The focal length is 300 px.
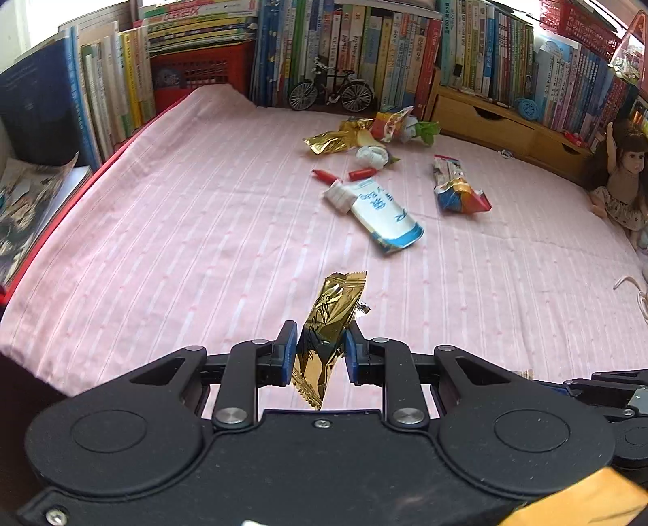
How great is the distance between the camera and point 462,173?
1.400 feet

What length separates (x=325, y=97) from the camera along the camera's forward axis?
560 millimetres

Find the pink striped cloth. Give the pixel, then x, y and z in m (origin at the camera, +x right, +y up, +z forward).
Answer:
(182, 243), at (-0.156, 0.013, 0.312)

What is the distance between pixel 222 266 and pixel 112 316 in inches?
5.07

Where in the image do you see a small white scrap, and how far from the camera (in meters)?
(338, 196), 0.354 meters

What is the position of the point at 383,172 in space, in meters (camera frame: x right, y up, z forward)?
(0.090, 0.122, 0.428)

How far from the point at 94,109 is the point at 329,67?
44.2 centimetres

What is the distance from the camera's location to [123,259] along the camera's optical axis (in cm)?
29.0

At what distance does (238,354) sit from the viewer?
9.0 centimetres

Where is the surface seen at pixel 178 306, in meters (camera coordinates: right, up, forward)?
(-0.137, -0.048, 0.264)

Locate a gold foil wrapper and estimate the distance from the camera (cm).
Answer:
[330, 331], 13.6 cm

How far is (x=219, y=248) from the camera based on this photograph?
0.31 metres

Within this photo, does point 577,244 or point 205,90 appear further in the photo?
point 205,90

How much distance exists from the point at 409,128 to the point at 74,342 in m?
0.56

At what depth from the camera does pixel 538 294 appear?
306mm

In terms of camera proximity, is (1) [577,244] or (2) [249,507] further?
(1) [577,244]

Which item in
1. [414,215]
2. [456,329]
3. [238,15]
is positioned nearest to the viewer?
[456,329]

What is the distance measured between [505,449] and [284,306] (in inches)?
9.55

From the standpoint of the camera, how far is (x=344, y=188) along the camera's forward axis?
0.35 m

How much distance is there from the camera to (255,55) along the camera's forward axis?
0.49 meters
